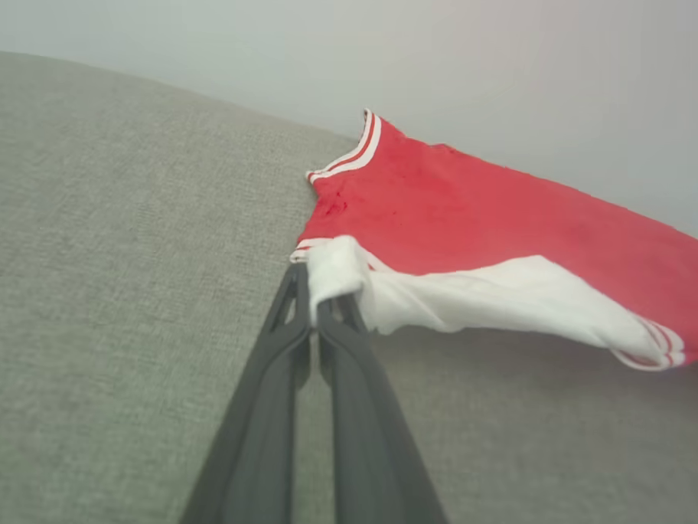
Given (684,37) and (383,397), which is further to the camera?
(684,37)

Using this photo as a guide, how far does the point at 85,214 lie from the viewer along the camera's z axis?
0.181 metres

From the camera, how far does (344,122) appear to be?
504mm

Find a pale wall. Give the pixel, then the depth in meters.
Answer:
(533, 59), 0.440 meters

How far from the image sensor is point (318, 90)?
0.477m

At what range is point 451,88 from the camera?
0.467 meters

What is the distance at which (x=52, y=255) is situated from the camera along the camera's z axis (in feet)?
0.527

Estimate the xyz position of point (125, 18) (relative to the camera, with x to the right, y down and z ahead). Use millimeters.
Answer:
(-273, -299, 427)

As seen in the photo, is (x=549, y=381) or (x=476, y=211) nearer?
(x=549, y=381)

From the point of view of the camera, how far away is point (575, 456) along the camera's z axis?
0.169 m

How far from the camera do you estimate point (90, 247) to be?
16.9 cm

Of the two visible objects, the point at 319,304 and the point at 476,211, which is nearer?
the point at 319,304

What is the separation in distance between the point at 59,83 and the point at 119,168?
0.128 meters

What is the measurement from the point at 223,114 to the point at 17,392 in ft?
0.793

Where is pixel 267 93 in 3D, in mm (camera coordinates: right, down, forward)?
(-108, -224, 482)

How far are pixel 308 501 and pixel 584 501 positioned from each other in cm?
11.6

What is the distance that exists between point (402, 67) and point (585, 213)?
266 millimetres

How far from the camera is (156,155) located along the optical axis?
9.07 inches
